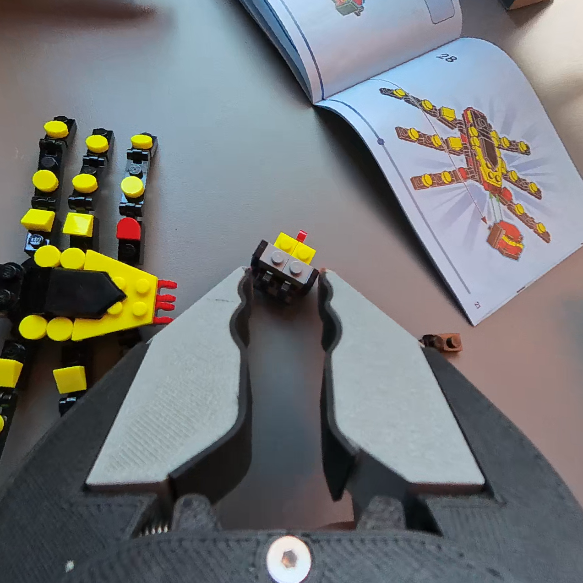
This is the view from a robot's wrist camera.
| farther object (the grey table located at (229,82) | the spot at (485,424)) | grey table located at (229,82) |
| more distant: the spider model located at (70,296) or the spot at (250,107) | spot at (250,107) |
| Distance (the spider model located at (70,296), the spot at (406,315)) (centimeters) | 13 |
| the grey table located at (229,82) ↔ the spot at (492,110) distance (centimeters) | 13 |
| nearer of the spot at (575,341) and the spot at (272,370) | spot at (272,370) |
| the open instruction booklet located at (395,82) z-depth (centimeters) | 19 |
